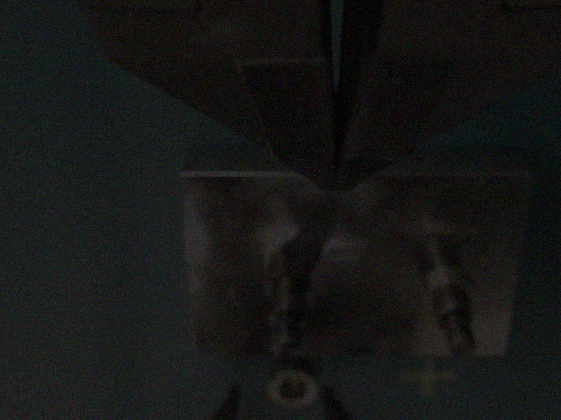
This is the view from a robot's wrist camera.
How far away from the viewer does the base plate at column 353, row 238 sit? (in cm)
37.4 centimetres.

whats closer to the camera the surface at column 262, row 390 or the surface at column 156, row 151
The surface at column 156, row 151.

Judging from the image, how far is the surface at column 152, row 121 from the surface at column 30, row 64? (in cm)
5.6 centimetres.

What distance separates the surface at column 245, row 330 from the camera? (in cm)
40.0 centimetres.

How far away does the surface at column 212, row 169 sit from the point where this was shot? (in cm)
35.8 centimetres.

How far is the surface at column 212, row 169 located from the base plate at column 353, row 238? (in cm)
7.0 centimetres.

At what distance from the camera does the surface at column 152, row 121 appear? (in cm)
37.1 centimetres.

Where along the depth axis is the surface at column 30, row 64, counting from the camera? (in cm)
35.8 centimetres.

